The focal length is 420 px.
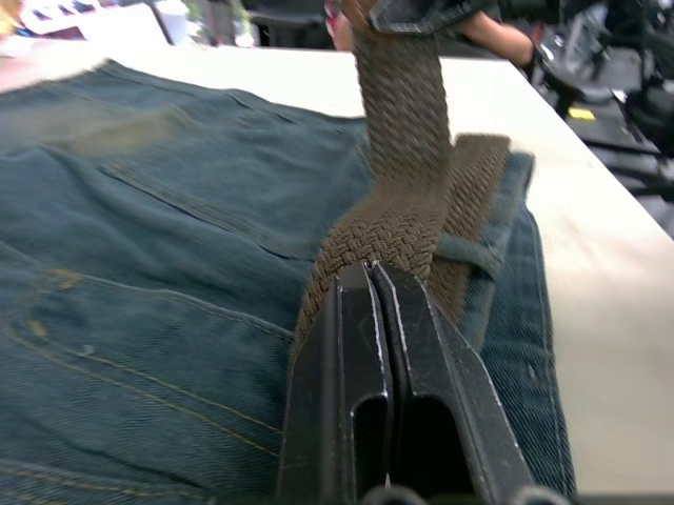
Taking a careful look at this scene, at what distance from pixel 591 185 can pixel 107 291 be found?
0.984ft

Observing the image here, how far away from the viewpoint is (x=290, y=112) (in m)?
0.369

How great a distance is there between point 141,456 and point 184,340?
0.141 ft

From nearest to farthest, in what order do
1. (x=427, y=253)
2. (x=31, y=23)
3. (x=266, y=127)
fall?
(x=427, y=253) → (x=266, y=127) → (x=31, y=23)

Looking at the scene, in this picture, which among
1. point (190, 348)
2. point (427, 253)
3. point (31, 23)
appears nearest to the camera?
point (427, 253)

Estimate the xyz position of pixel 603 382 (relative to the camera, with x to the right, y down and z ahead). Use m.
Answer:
(0.102, 0.049, 0.157)

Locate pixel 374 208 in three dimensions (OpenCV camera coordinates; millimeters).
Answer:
(13, -16, 150)

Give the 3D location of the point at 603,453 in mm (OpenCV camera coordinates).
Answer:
(88, 66, 135)

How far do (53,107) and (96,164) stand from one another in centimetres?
14.0

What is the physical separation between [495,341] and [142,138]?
0.281m

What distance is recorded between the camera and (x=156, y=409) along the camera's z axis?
0.137m

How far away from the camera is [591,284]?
201mm

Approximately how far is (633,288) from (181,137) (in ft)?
0.996

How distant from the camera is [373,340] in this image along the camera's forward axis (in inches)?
2.60

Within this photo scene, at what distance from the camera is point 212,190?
252 mm

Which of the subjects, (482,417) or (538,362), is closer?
(482,417)

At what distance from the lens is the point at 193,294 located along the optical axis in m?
0.175

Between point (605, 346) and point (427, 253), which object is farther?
point (605, 346)

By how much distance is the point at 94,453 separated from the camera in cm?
12.5

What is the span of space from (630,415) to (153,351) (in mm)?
174

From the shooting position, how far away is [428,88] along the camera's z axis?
161 millimetres

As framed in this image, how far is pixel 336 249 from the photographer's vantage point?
5.01 inches

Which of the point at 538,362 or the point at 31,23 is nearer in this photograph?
the point at 538,362
